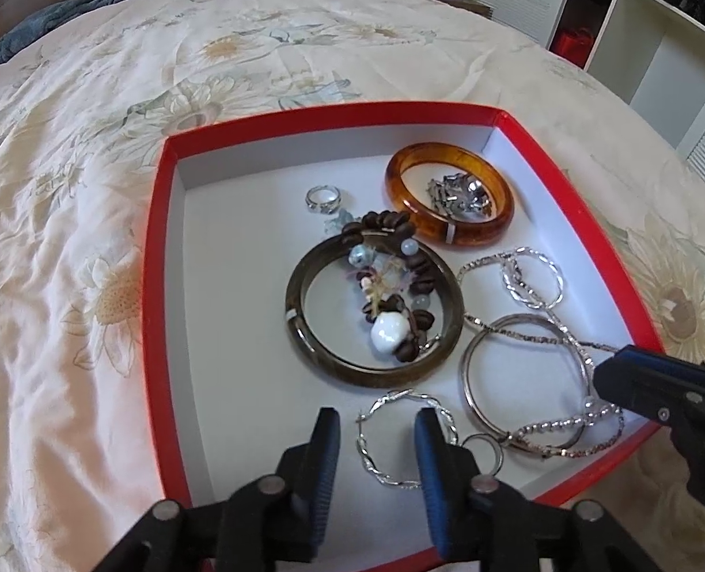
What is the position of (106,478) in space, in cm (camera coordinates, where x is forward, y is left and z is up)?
(10.9, 11.0, -7.8)

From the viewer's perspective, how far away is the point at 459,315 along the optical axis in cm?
14.8

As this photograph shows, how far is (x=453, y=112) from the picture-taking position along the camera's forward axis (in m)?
0.20

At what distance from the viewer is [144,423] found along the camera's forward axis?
0.12 m

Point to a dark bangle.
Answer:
(359, 372)

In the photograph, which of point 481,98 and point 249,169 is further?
point 481,98

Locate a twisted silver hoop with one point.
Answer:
[394,482]

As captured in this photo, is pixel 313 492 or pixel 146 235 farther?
pixel 146 235

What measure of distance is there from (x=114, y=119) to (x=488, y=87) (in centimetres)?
34.7

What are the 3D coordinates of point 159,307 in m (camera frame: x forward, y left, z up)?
(0.121, 0.074, -0.006)

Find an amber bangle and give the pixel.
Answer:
(452,234)

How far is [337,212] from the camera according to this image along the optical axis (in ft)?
0.59

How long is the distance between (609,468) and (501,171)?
0.18 m

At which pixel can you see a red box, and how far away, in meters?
(324, 113), 0.178 meters

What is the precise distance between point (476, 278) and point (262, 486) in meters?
0.14

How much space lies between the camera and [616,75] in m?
1.02

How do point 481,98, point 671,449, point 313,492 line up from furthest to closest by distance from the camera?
point 481,98 → point 671,449 → point 313,492

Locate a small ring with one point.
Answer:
[323,198]

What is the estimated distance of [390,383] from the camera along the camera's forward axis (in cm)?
13.3

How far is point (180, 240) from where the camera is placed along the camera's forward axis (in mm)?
164

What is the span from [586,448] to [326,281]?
142 millimetres

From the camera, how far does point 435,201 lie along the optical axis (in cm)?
18.6
